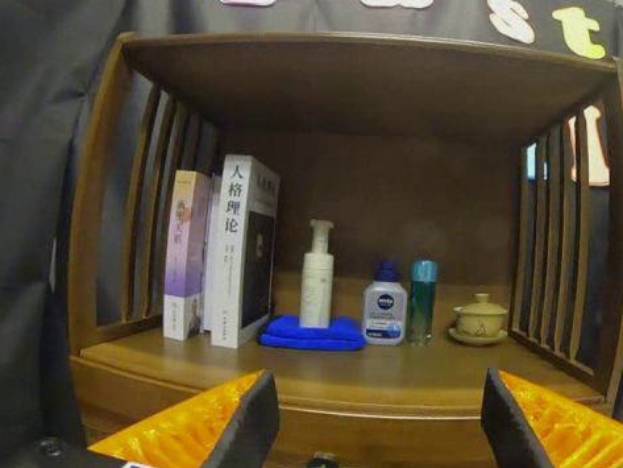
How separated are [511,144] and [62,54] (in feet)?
3.663

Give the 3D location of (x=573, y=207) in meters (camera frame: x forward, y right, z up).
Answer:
(0.464, 0.322, 0.034)

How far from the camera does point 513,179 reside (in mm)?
677

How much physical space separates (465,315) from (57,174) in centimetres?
95.1

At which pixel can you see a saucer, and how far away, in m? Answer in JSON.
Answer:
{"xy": [480, 342], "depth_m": 0.570}

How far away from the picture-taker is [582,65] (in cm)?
34.9

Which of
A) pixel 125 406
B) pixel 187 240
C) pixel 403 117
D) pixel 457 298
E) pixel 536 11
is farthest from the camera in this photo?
pixel 536 11

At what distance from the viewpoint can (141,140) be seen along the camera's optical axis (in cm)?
51.2

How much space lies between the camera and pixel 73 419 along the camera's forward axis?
81.5 cm

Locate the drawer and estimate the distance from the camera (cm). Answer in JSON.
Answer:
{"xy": [395, 459], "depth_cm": 33.2}

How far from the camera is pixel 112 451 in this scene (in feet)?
0.294

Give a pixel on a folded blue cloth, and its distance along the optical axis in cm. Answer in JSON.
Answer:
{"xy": [312, 334], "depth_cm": 54.7}

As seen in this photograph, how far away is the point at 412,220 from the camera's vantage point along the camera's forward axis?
2.296 feet

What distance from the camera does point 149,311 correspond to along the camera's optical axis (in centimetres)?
55.7

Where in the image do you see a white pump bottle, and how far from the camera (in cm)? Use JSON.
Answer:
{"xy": [318, 274], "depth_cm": 60.6}

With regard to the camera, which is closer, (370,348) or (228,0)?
(370,348)

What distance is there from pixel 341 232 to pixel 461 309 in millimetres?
243

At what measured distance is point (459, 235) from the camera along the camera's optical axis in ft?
2.252

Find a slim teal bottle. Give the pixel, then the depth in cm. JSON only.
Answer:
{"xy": [422, 301], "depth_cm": 59.7}

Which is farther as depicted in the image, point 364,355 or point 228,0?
point 228,0

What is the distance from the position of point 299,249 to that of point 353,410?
402 millimetres

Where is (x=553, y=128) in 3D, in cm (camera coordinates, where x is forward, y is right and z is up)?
(52.6, 34.0, 17.1)
